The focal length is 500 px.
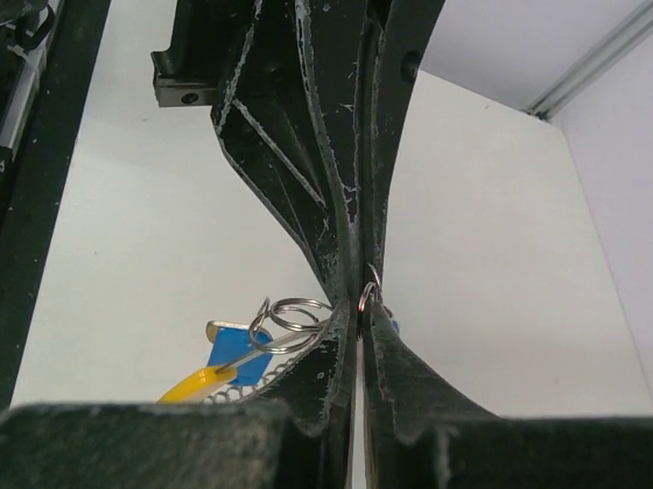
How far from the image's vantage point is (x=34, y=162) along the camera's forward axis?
42.4 centimetres

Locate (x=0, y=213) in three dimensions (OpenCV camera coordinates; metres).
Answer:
(-0.242, -0.023, 0.391)

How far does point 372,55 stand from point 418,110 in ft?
1.855

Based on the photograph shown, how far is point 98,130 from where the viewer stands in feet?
1.492

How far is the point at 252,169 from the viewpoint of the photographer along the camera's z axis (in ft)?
0.592

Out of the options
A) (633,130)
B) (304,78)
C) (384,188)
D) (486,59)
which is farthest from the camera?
(486,59)

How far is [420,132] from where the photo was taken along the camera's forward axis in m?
0.659

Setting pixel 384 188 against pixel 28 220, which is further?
pixel 28 220

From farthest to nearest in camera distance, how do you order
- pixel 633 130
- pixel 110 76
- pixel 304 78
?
pixel 633 130
pixel 110 76
pixel 304 78

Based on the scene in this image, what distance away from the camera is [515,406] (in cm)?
51.7

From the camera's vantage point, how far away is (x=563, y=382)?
566 mm

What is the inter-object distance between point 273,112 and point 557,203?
2.212 feet

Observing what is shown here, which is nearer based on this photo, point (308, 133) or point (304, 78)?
point (304, 78)

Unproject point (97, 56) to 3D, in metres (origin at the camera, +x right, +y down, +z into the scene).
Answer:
(-0.219, -0.181, 0.500)

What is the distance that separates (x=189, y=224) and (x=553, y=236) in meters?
0.502

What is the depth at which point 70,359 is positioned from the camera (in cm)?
36.1

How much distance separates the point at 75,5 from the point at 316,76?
494 millimetres

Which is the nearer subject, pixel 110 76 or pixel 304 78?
pixel 304 78

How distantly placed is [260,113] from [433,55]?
2.314 ft

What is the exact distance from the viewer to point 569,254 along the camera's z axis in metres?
0.686

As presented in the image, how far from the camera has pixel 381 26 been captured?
5.44 inches

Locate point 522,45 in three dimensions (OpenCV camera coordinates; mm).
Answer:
(314, -317, 780)

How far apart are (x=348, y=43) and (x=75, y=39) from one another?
1.525 feet
